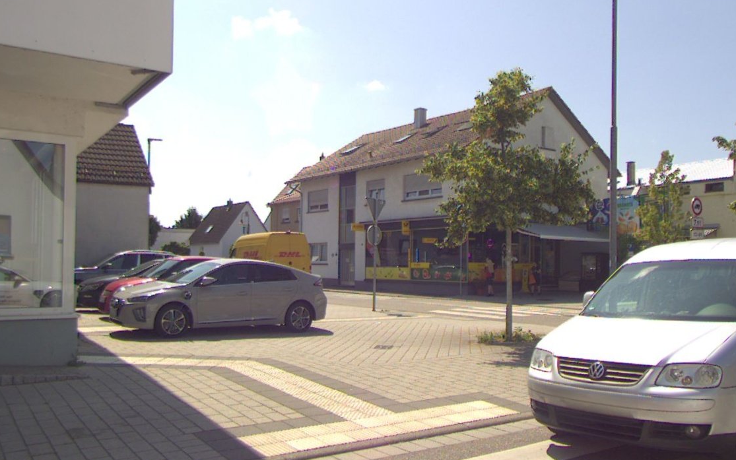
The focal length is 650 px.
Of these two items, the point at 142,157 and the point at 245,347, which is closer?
the point at 245,347

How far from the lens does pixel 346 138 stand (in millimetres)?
46545

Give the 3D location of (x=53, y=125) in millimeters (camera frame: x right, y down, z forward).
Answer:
(-4244, -1346, 8693)

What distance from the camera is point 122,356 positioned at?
915 cm

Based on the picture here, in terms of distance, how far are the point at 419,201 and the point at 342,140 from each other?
1427 cm

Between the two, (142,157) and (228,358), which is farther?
(142,157)

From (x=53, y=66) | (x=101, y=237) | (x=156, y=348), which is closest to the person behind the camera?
(x=53, y=66)

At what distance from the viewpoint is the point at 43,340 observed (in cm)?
857

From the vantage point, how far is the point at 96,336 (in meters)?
11.3

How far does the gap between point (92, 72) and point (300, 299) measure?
6974 millimetres

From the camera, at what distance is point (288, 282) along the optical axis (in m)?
13.4

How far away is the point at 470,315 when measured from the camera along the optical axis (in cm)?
1756

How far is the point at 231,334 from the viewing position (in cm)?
1197

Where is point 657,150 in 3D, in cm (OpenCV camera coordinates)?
(1044, -277, 2388)

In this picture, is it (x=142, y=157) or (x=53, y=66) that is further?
(x=142, y=157)

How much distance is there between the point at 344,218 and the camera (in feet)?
130

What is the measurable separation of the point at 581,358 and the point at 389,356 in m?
4.52

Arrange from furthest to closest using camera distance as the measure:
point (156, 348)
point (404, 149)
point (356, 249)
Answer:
point (356, 249) > point (404, 149) > point (156, 348)

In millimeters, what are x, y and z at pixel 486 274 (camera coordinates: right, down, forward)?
(5461, 1974, 30142)

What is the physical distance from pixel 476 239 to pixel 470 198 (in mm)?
31977

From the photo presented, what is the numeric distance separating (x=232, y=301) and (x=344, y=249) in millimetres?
27475

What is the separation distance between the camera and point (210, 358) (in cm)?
911

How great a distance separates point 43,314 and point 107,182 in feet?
45.1
